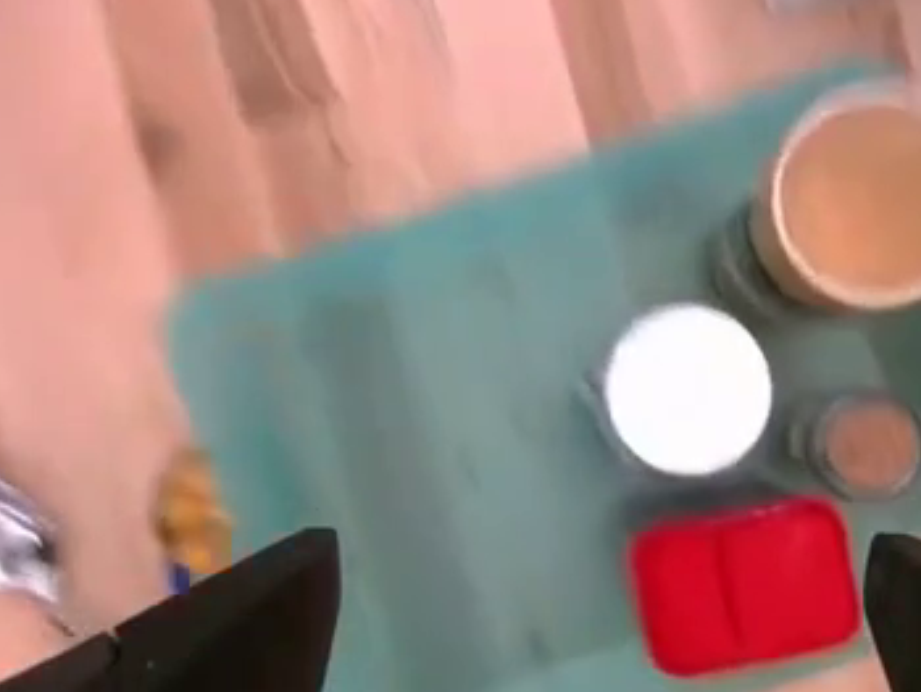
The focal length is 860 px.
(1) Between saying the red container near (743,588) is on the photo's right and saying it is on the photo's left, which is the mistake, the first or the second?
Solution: The second
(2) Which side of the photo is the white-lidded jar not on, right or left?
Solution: Left
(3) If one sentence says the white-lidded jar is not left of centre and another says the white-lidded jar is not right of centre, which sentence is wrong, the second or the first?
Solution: The second
